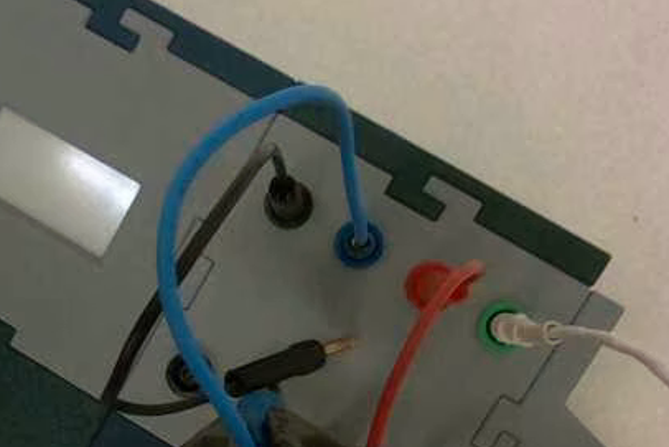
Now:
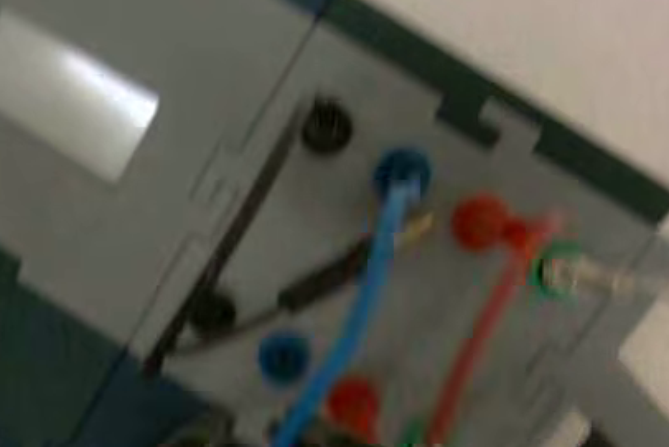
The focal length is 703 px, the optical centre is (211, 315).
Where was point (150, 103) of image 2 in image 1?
[132, 185]
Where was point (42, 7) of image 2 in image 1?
[36, 105]
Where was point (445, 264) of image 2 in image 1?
[402, 324]
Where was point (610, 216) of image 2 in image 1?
[548, 277]
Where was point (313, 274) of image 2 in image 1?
[282, 336]
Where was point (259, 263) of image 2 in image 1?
[233, 327]
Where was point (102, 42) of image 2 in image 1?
[90, 134]
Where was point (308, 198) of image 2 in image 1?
[276, 267]
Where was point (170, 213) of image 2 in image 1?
[151, 283]
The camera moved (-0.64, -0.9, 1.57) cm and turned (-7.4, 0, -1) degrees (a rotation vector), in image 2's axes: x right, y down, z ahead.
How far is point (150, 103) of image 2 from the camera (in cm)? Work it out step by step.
Same point in image 1: (132, 185)
Lens distortion: small
Without the rotation = (132, 185) rotated by (7.4, 0, 1) degrees = (133, 87)
Parallax in x = 133 − 150 = -17 px
Pixels from centre = 133 − 211 = -78 px
Depth = (focal length × move right − pixels from centre × move ahead) ÷ parallax = (703 × (-0.64) − (-78) × 1.57) ÷ (-17) = (-449.92 − (-122.46)) ÷ (-17) = -327.46 ÷ (-17) = 19.3 cm
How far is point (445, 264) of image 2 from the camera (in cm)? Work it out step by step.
Same point in image 1: (402, 324)
Lens distortion: small
Without the rotation = (402, 324) rotated by (7.4, 0, 1) degrees = (404, 236)
Parallax in x = 404 − 445 = -41 px
Pixels from centre = 404 − 211 = 193 px
Depth = (focal length × move right − pixels from centre × move ahead) ÷ parallax = (703 × (-0.64) − 193 × 1.57) ÷ (-41) = (-449.92 − 303.01) ÷ (-41) = -752.93 ÷ (-41) = 18.4 cm
